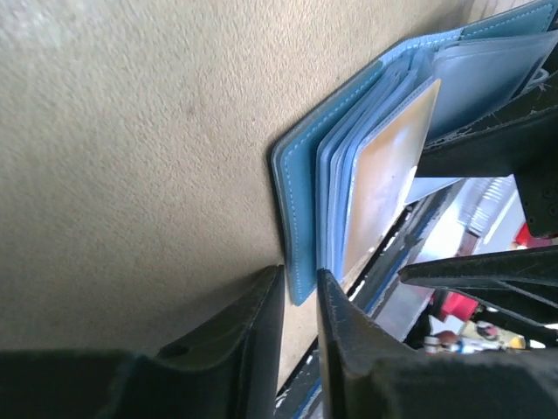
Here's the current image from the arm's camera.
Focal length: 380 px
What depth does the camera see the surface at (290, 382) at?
9.9 inches
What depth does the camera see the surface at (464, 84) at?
6.0 inches
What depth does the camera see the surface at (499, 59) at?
5.6 inches
